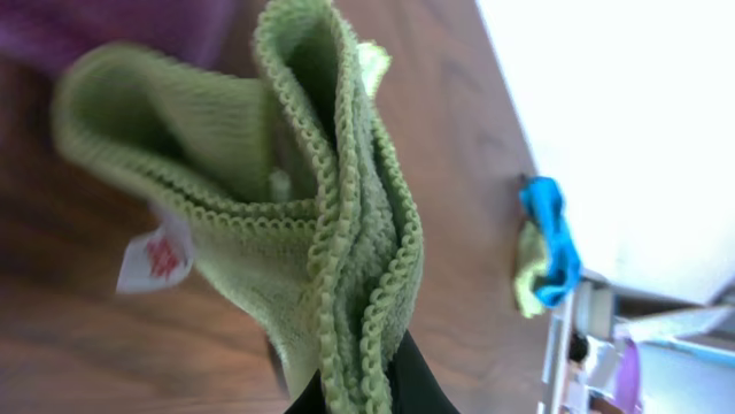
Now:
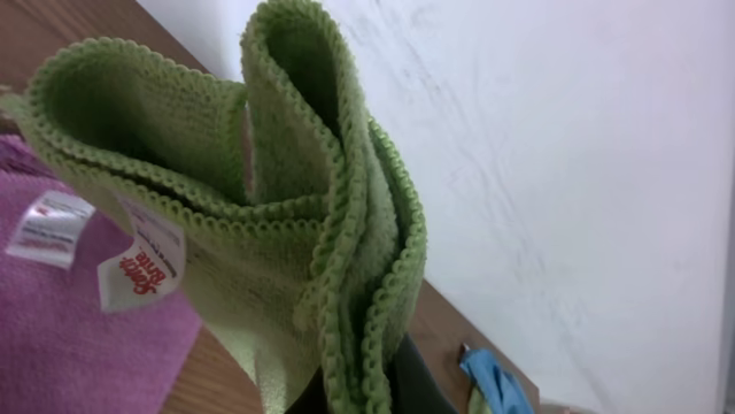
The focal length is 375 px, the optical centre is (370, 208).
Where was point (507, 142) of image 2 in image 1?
out of view
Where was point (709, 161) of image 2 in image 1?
out of view
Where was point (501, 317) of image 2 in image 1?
[565, 153]
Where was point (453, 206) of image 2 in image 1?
out of view
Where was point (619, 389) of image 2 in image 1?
[644, 252]
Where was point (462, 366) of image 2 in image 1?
[522, 195]
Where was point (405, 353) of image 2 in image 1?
on the gripper
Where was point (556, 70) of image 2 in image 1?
out of view
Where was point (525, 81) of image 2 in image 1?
out of view
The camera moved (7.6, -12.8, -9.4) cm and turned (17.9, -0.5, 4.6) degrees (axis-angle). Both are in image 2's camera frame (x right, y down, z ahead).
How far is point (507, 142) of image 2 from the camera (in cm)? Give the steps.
Same point in image 1: out of view, so can't triangulate
Estimated depth ~ 36.1 cm
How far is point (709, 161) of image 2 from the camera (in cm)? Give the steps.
Same point in image 1: out of view, so can't triangulate
Estimated depth ~ 34.4 cm
